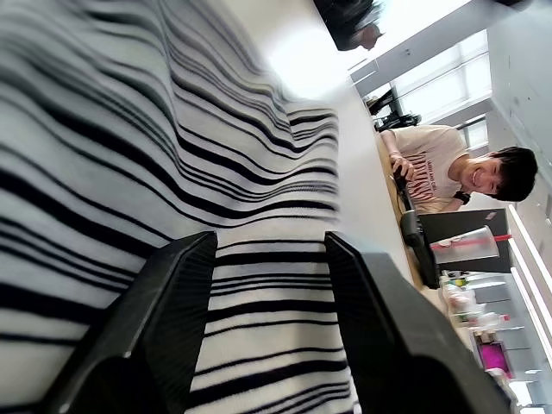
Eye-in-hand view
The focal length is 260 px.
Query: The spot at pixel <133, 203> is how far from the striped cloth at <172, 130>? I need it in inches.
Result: 1.3
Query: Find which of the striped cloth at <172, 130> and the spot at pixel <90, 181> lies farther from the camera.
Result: striped cloth at <172, 130>
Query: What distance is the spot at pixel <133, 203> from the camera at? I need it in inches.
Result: 3.1
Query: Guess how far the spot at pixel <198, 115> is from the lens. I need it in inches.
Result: 4.6
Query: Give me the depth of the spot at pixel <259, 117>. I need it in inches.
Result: 5.9
